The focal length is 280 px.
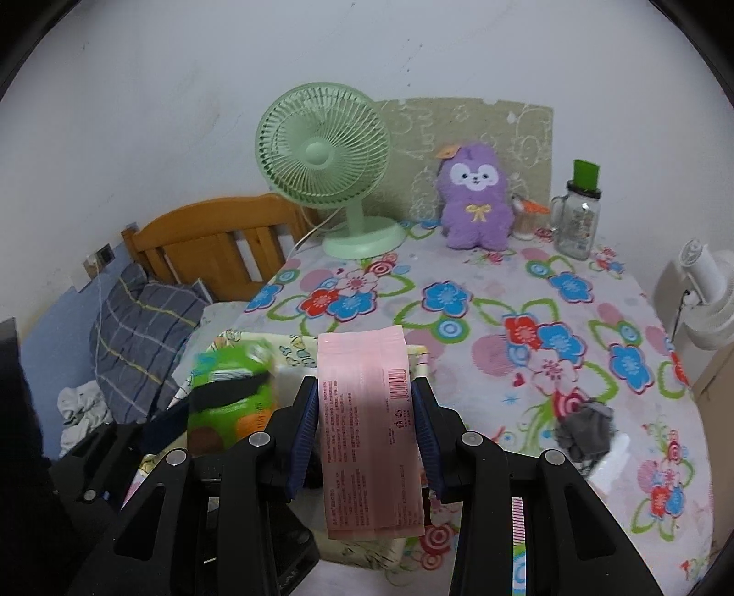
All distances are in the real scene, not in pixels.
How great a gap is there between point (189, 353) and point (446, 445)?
0.597 meters

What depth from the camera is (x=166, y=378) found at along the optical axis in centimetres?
67.3

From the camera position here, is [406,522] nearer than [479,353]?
Yes

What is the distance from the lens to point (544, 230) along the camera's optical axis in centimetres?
51.9

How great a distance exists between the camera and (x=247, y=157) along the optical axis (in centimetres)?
60.2

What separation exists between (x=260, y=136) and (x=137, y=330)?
0.776 meters

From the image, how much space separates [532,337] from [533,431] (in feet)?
0.427

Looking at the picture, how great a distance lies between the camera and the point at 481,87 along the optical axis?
0.387 m

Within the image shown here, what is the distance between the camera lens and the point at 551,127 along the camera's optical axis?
390 millimetres

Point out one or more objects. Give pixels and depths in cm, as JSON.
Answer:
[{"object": "green pack", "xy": [230, 399], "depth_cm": 13.3}, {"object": "flat pink pack", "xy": [367, 413], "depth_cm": 10.9}, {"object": "purple plush toy", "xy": [477, 202], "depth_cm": 44.4}, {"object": "crumpled grey cloth", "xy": [587, 427], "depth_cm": 17.4}]

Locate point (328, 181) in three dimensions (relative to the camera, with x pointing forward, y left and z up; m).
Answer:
(0.396, 0.056, 0.202)

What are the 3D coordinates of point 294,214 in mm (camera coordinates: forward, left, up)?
(652, 172, 246)

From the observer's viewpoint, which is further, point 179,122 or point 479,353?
point 179,122

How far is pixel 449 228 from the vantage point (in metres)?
0.487

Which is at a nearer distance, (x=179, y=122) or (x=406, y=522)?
(x=406, y=522)

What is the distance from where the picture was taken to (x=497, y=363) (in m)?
0.291

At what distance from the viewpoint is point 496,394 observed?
262 mm

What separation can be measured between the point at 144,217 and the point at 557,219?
4.328ft
